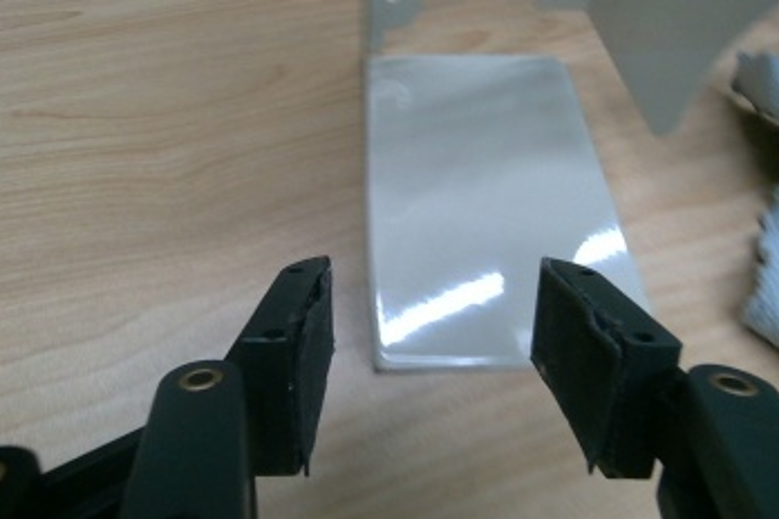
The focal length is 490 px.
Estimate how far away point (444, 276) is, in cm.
15.1
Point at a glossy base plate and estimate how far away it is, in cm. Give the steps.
Pixel: (491, 197)
Edges: (368, 214), (612, 206)
Apparent size = sqrt((612 - 368)^2 + (214 - 206)^2) = 244 px
Real size ≈ 8.5 cm
Distance from the camera = focal length * real size / apparent size = 490 * 8.5 / 244 = 17.1 cm
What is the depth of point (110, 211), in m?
0.15
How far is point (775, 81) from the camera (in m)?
0.18
